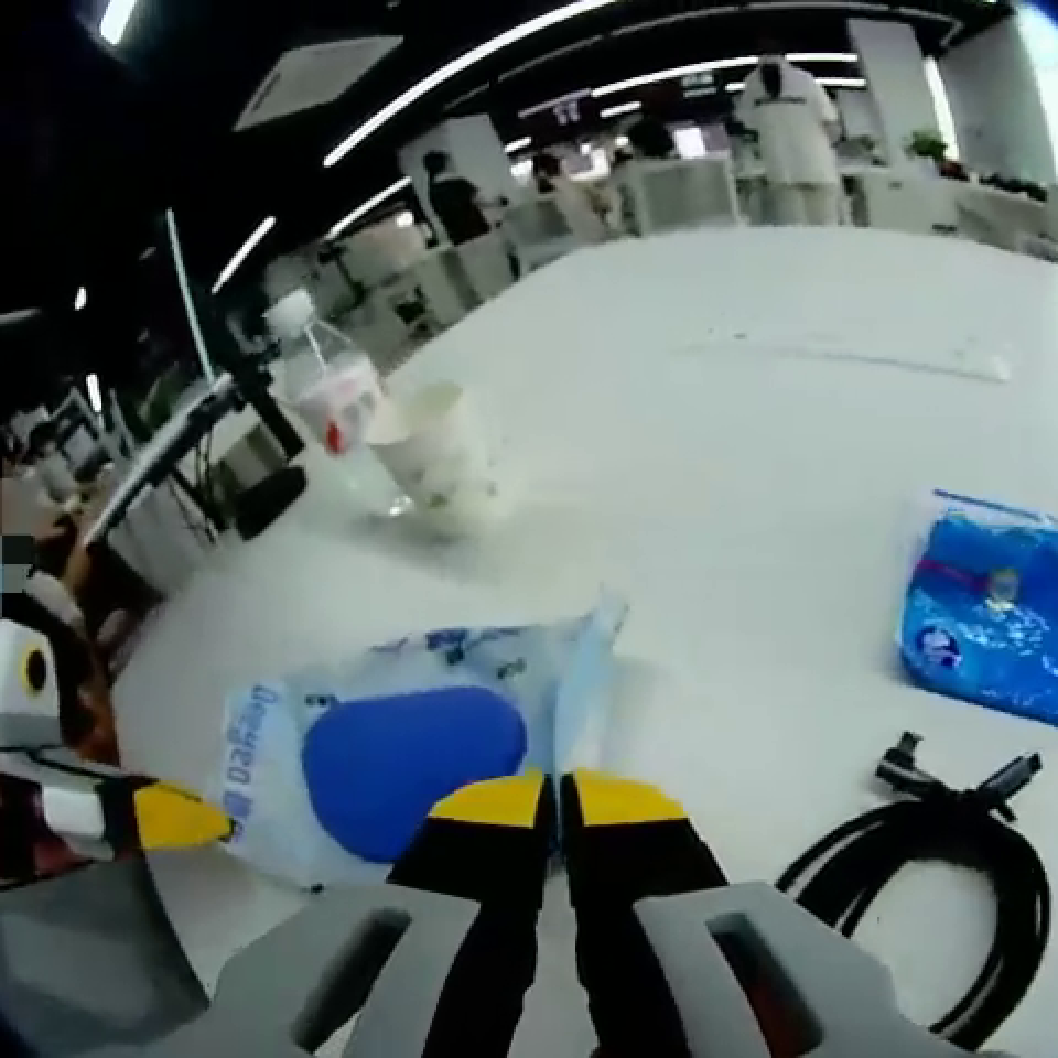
Input: Hey, how wide's the cup at (x=428, y=439)?
A) 2.7 centimeters
B) 5.3 centimeters
C) 10.3 centimeters
D) 1.4 centimeters
Output: B
Input: Give me the depth of the cup at (x=428, y=439).
A) 22.9 centimeters
B) 44.4 centimeters
Output: A
